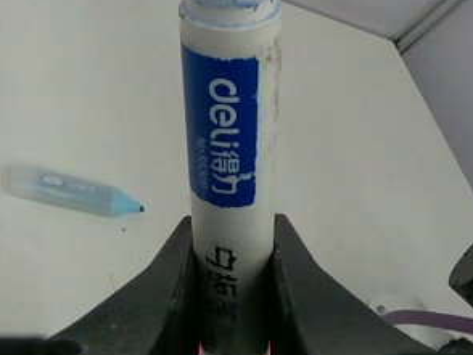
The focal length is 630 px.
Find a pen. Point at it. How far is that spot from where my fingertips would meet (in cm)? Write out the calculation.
Where the fingertips would meet: pixel (231, 228), depth ≈ 14.9 cm
Pen: pixel (232, 7), depth ≈ 8.8 cm
Ahead = object depth − fingertip depth = 8.8 − 14.9 = -6.1 cm
Right of the fingertips ≈ 0.1 cm
Down from the fingertips ≈ -3.8 cm
Distance = √(ahead² + right² + down²) = √((-6.1)² + 0.1² + (-3.8)²) = 7.2 cm
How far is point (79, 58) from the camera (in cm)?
54.7
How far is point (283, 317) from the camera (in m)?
0.088
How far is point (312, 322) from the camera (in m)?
0.085
